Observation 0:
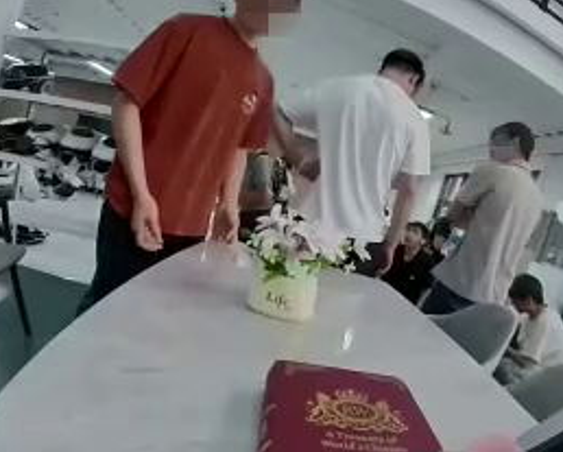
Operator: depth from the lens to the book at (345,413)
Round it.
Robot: From the lens, the book at (345,413) is about 27 cm away.
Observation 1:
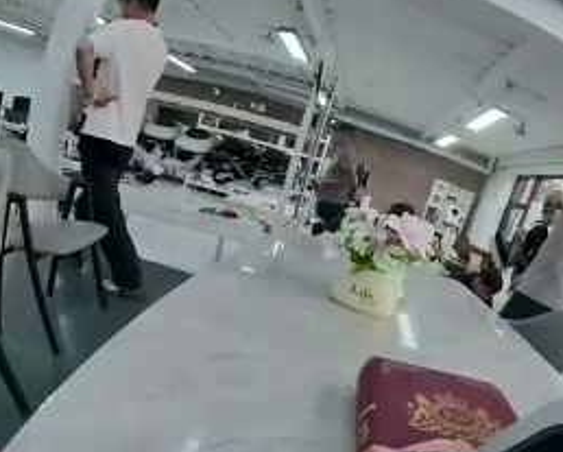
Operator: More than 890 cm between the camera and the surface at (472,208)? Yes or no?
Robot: no
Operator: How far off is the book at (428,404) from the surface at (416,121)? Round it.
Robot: Taking depth into account, the surface at (416,121) and the book at (428,404) are 492 cm apart.
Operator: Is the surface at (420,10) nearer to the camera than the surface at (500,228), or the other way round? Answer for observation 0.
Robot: Depth-wise, of the surface at (500,228) and the surface at (420,10), the nearer is the surface at (500,228).
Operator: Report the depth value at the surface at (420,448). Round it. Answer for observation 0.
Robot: From the lens, the surface at (420,448) is about 23 cm away.
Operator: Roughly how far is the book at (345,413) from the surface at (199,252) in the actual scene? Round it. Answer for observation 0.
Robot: Measured point to point, the book at (345,413) and the surface at (199,252) are 74 cm apart.
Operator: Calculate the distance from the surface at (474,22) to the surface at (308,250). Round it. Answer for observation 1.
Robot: The distance separating the surface at (474,22) and the surface at (308,250) is roughly 279 cm.
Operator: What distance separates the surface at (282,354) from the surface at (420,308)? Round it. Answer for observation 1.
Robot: A straight line from the surface at (282,354) to the surface at (420,308) would be 40 cm long.
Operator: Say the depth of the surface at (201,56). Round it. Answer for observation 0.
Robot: The estimated depth of the surface at (201,56) from the camera is 95 cm.
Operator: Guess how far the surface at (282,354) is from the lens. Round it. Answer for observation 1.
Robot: In camera coordinates, the surface at (282,354) has a depth of 38 cm.
